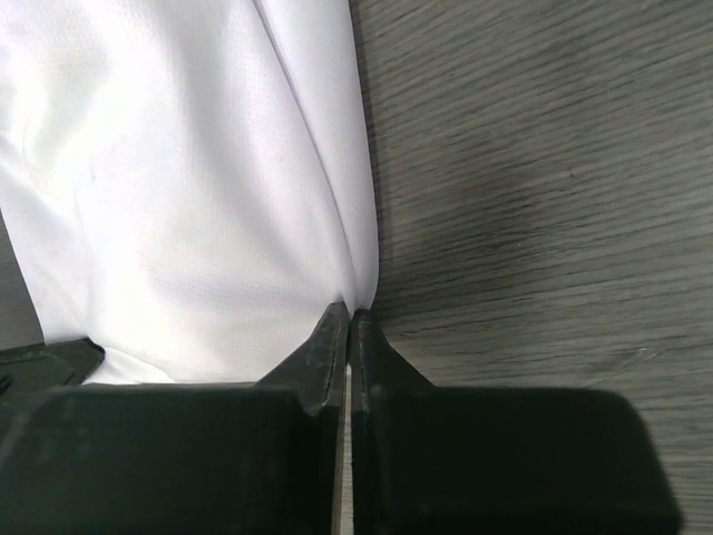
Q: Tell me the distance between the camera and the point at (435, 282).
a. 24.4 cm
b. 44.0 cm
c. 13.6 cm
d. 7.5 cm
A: c
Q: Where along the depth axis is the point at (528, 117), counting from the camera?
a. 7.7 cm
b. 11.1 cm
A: b
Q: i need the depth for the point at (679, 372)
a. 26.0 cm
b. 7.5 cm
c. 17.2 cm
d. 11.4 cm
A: d
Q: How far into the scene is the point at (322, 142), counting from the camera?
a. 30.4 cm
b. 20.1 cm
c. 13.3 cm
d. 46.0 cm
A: c
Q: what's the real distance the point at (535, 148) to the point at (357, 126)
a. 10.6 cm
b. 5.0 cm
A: b
